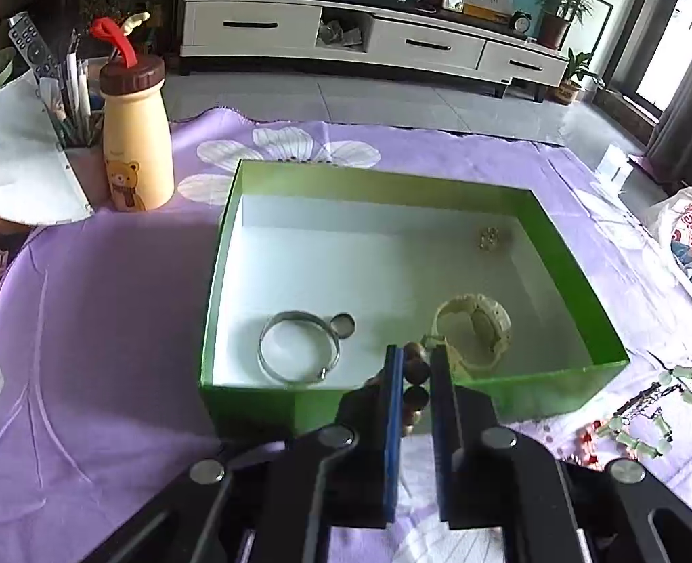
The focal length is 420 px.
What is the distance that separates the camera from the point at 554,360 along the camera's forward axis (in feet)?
1.041

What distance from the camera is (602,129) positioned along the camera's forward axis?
2.115 meters

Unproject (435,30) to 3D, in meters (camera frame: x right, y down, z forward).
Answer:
(0.380, -1.172, 1.658)

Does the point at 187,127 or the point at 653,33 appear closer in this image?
the point at 187,127

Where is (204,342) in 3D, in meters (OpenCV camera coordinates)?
(-0.075, 0.033, 0.211)

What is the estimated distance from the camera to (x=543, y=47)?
189.5cm

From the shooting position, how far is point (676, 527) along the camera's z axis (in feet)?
0.144

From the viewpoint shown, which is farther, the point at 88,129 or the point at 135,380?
the point at 88,129

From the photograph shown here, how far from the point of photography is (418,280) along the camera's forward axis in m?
0.366

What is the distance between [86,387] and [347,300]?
0.218 metres

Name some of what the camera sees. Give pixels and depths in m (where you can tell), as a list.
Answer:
- yellow bear bottle (135,132): 0.317 m
- cream watch (475,325): 0.319 m
- brown wooden bead bracelet (416,398)
- green box (547,263): 0.343 m
- silver bangle (299,347)
- green bead bracelet (658,418)

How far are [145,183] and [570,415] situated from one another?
42.3 cm

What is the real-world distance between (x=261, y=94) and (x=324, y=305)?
1.502 meters

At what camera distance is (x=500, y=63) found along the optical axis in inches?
72.74

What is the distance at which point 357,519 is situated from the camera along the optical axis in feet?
0.231

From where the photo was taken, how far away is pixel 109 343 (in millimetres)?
273

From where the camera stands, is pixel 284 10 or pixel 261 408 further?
pixel 284 10

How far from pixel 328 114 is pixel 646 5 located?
8.019 ft
